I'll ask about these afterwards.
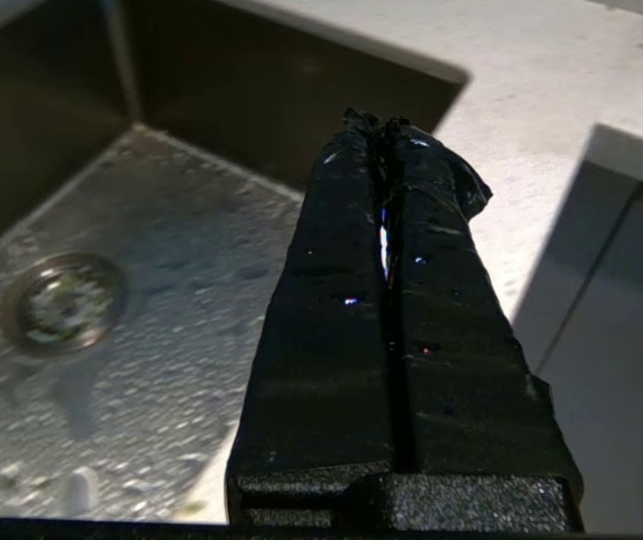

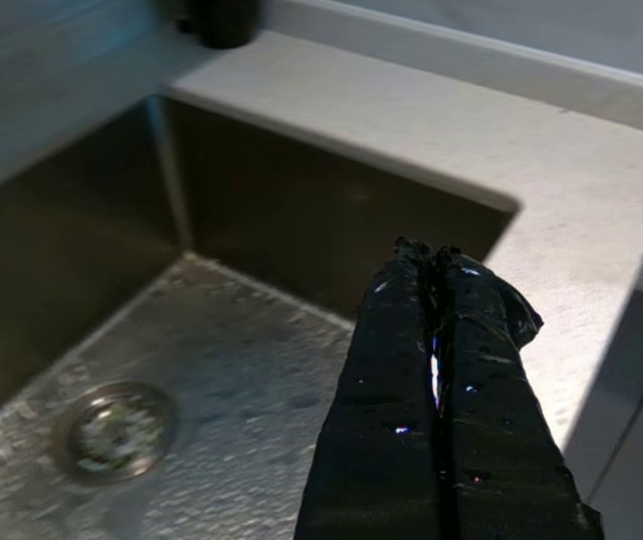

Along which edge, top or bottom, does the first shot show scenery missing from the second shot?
bottom
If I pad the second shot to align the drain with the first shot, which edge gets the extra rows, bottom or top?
bottom
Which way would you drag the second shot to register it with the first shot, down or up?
up
